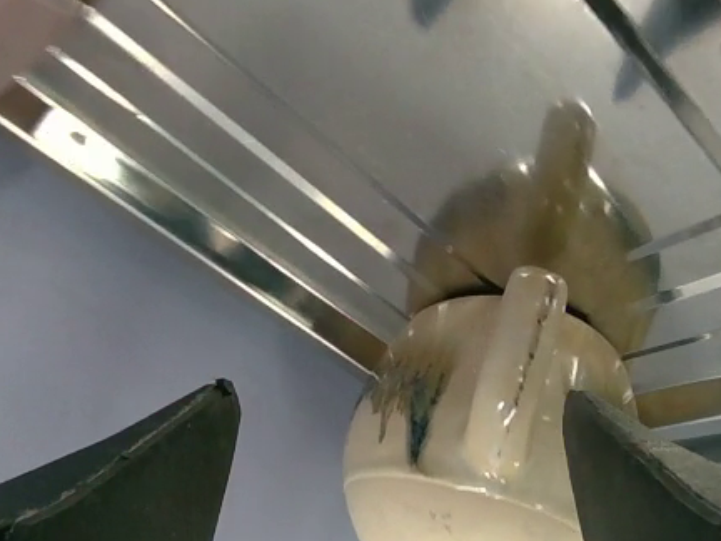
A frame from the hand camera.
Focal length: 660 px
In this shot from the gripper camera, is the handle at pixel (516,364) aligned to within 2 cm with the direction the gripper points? no
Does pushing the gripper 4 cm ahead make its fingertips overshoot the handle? yes
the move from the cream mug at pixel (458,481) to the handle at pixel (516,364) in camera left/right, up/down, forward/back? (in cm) right: 1.5 cm / up: 3.3 cm / back: 0.6 cm
